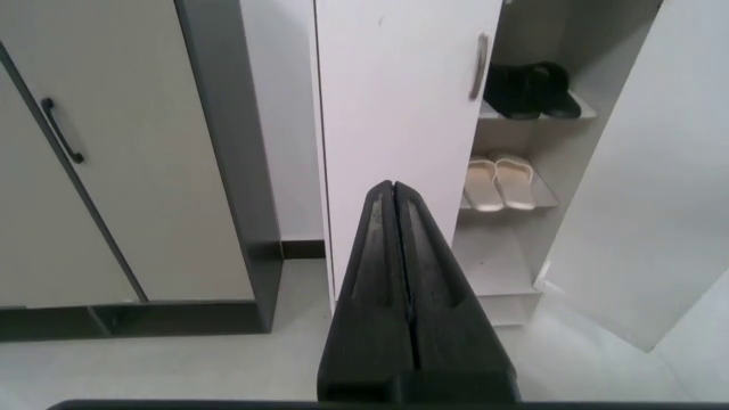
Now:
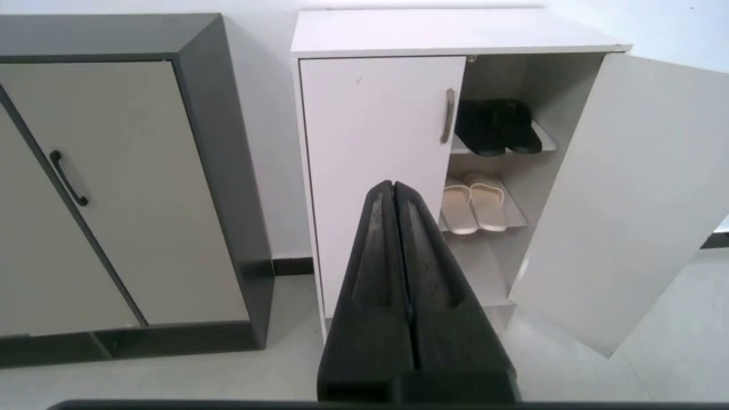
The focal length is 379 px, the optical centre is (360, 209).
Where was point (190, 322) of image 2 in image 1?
[193, 300]
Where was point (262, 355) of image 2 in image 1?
[268, 339]
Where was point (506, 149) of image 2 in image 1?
[540, 114]
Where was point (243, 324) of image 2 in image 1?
[248, 303]
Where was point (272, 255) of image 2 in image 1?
[281, 236]
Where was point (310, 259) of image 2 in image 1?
[321, 241]
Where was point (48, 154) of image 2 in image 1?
[39, 101]
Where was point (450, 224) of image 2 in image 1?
[474, 201]
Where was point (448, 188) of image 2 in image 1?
[472, 163]
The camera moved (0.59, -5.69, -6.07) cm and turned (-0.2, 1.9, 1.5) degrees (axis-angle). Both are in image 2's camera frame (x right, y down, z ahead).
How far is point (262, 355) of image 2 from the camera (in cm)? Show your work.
In image 1: (268, 339)
Lens distortion: small
Corrected for the turn = (268, 339) rotated by (0.2, -1.9, -1.5) degrees = (258, 341)
Shift in y = 341 - 355 = -14 px
Pixels from centre = 341 - 209 = 132 px
Depth = (focal length * move down - pixels from centre * move ahead) / shift = (379 * (-5.69) - 132 * (-6.07)) / (-14) = (-2156.51 - (-801.24)) / (-14) = -1355.27 / (-14) = 96.8 cm
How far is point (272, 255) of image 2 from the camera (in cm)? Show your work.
In image 1: (281, 236)
Lens distortion: small
Corrected for the turn = (281, 236) rotated by (0.2, -1.9, -1.5) degrees = (269, 237)
Shift in y = 237 - 255 = -18 px
Pixels from centre = 237 - 209 = 28 px
Depth = (focal length * move down - pixels from centre * move ahead) / shift = (379 * (-5.69) - 28 * (-6.07)) / (-18) = (-2156.51 - (-169.96)) / (-18) = -1986.55 / (-18) = 110.4 cm
